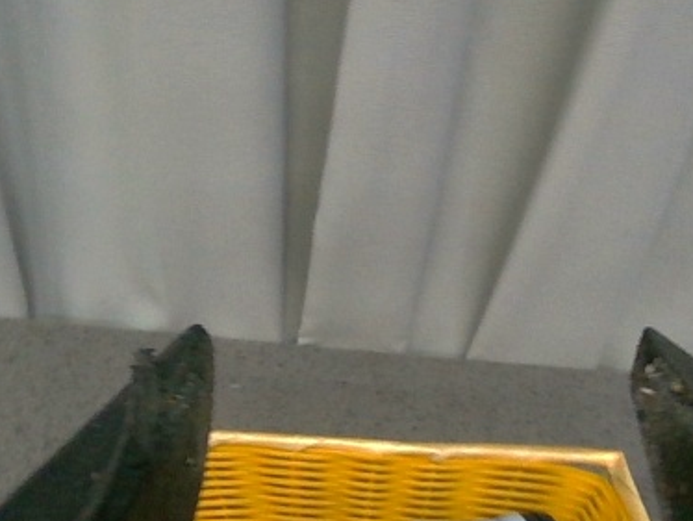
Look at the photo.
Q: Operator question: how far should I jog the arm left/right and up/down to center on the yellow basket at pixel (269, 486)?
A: Left 51 mm, then down 260 mm.
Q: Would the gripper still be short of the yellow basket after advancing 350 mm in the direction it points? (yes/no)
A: No.
